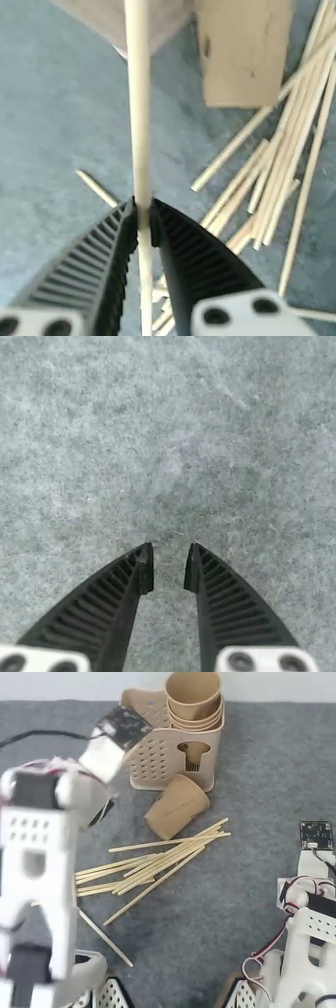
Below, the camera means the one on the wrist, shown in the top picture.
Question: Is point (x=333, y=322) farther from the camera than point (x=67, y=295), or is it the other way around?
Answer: point (x=333, y=322)

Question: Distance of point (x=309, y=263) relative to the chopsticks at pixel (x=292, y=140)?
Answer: 0.103 metres

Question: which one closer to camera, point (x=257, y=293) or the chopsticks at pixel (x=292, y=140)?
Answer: point (x=257, y=293)

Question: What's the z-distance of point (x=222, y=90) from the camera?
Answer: 0.228 metres

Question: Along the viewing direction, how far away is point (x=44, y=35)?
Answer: 0.280 metres

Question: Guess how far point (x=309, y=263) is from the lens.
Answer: 0.266 metres

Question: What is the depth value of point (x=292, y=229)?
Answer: 0.264 metres

